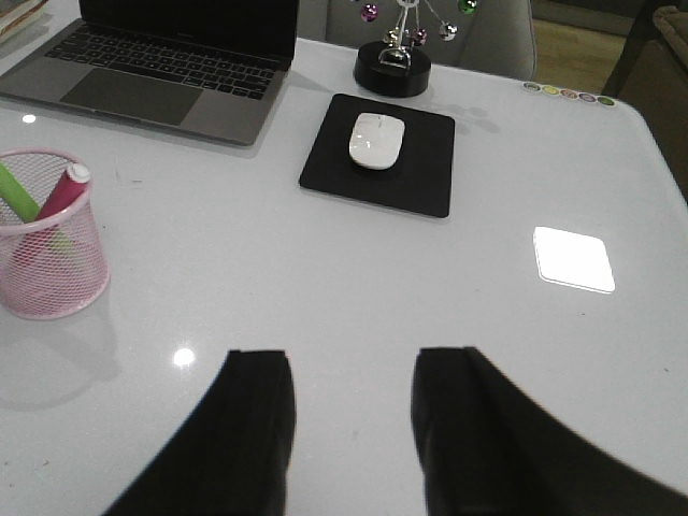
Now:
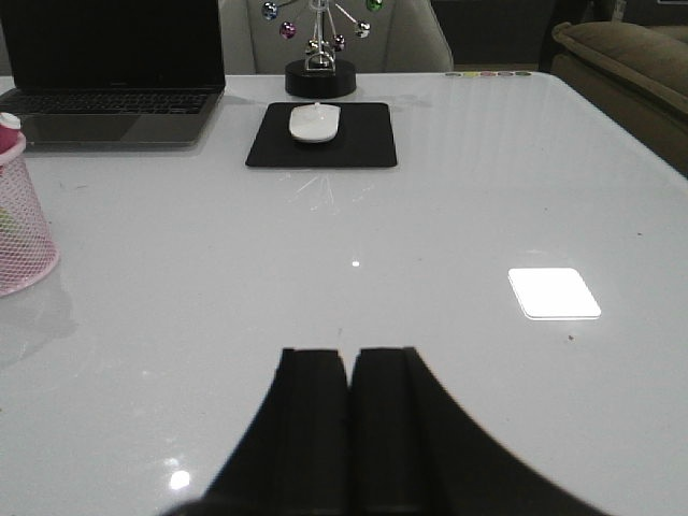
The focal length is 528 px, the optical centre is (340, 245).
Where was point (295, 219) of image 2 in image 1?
[336, 271]
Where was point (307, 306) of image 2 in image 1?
[331, 392]
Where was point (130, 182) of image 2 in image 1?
[184, 183]
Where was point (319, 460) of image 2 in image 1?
on the gripper
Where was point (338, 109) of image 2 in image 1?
[402, 126]
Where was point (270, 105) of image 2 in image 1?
[334, 97]
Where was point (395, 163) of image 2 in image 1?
[446, 214]
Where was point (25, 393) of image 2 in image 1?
[69, 443]
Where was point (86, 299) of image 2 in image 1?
[131, 336]
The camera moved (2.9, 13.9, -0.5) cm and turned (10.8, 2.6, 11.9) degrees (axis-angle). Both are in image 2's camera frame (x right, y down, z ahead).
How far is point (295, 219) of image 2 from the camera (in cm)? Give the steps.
In image 1: (336, 271)
Lens distortion: small
Corrected for the turn = (336, 271) rotated by (-10.8, -2.6, -11.9) degrees = (328, 375)
Parallax in y = 375 − 219 = 156 px
Pixels from centre = 375 − 245 = 130 px
Depth = (focal length × move down − pixels from centre × move ahead) / parallax = (528 × 13.9 − 130 × (-0.5)) / 156 = (7339.2 − (-65)) / 156 = 7404.2 / 156 = 47.5 cm
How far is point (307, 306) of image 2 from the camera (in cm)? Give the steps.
In image 1: (331, 392)
Lens distortion: small
Corrected for the turn = (331, 392) rotated by (-10.8, -2.6, -11.9) degrees = (349, 507)
Parallax in y = 507 − 306 = 201 px
Pixels from centre = 507 − 245 = 262 px
Depth = (focal length × move down − pixels from centre × move ahead) / parallax = (528 × 13.9 − 262 × (-0.5)) / 201 = (7339.2 − (-131)) / 201 = 7470.2 / 201 = 37.2 cm
